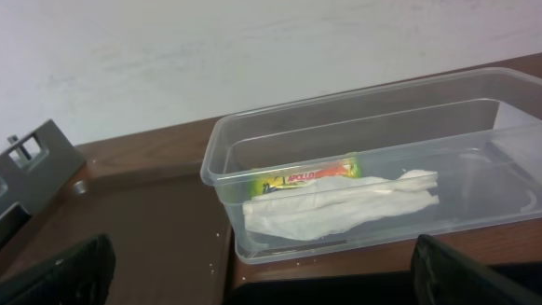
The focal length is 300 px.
distance to the point at [210, 270] minus distance to the point at [78, 287] (metres): 0.212
the point at [1, 67] distance from viewpoint (metres): 0.564
depth at the point at [125, 162] (metres): 0.532
distance from camera to the point at [71, 102] (metres): 0.603
